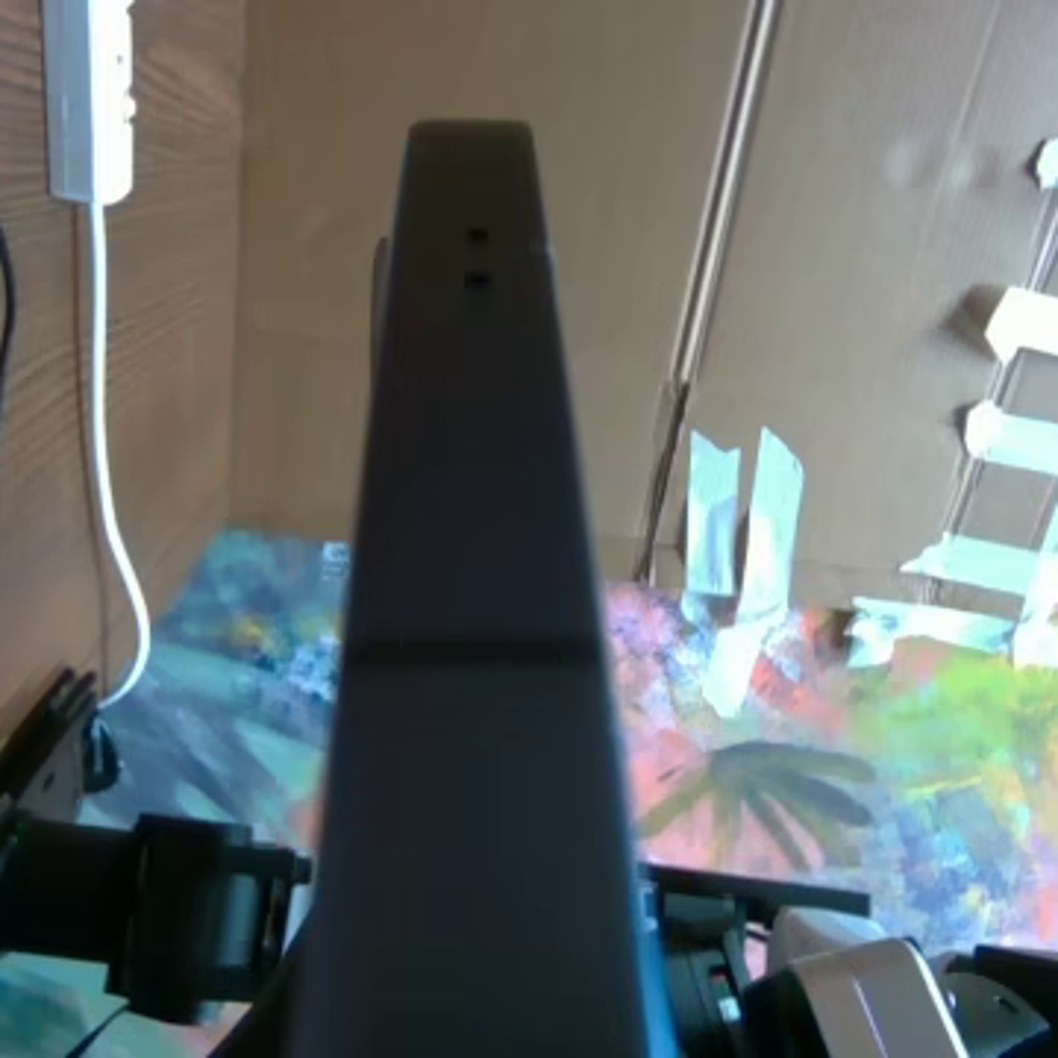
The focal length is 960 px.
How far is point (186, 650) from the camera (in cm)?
103.8
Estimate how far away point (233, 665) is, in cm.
104.6
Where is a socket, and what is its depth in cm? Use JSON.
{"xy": [101, 48], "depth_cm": 47.0}
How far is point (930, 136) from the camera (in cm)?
83.0
